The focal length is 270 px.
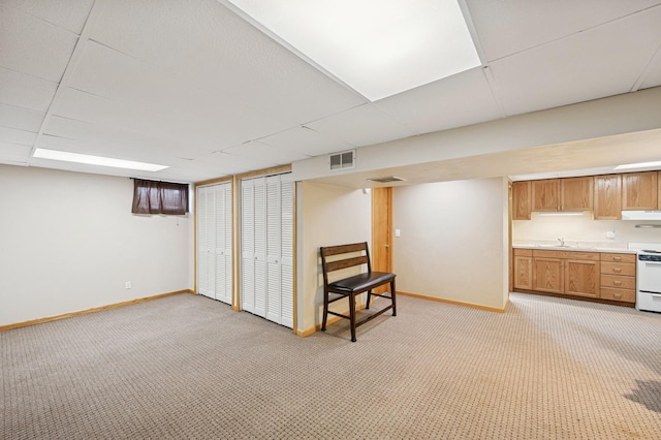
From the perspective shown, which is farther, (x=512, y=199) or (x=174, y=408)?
(x=512, y=199)

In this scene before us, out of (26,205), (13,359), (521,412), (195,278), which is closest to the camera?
(521,412)

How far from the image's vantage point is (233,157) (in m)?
3.37

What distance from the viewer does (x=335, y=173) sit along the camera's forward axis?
3172 mm

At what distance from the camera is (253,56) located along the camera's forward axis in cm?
131

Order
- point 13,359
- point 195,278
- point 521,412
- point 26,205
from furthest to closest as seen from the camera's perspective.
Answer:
point 195,278
point 26,205
point 13,359
point 521,412

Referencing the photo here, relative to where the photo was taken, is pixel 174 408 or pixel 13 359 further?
pixel 13 359

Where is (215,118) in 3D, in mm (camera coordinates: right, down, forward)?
(-891, -787, 2127)

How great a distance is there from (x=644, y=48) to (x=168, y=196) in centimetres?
612

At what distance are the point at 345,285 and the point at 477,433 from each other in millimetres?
1923

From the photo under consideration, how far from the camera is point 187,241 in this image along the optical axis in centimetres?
568

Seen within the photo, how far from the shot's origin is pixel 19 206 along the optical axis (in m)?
3.85

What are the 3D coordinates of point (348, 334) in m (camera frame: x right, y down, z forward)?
(0.23, 1.47, 3.53)

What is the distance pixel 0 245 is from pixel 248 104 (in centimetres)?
446

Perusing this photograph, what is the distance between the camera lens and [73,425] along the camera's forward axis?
79.4 inches

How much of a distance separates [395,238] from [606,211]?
361 centimetres

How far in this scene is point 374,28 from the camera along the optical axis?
45.1 inches

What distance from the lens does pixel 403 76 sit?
1517 millimetres

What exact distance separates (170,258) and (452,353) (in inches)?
202

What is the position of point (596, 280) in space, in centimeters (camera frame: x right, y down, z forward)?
(451, 102, 466)

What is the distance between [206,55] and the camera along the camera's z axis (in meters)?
1.30

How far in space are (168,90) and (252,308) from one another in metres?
3.50
